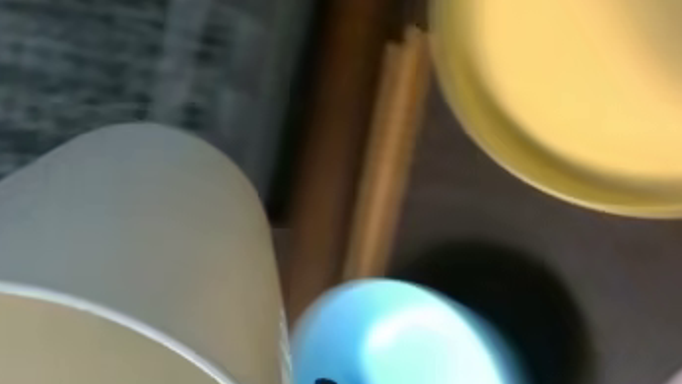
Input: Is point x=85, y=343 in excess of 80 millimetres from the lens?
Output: Yes.
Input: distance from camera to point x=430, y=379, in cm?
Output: 32.3 centimetres.
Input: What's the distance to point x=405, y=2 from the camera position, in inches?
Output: 13.8 inches.
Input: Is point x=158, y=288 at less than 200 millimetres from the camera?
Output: Yes.
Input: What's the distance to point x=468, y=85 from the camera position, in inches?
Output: 12.2 inches.
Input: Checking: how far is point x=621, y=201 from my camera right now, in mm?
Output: 267 millimetres.
